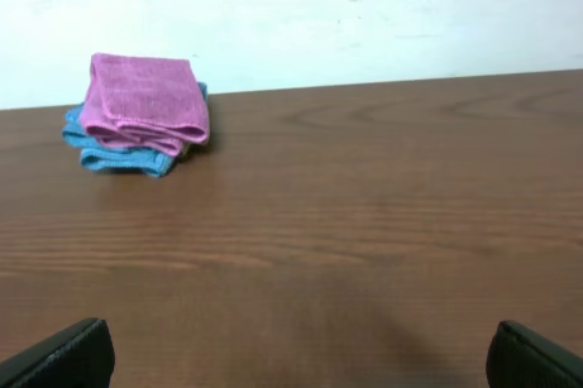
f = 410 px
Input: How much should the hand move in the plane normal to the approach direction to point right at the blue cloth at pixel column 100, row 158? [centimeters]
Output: Move the gripper 20.9cm left and 8.3cm down.
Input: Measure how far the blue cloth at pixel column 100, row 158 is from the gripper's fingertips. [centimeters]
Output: Around 40.6cm, I'd say.
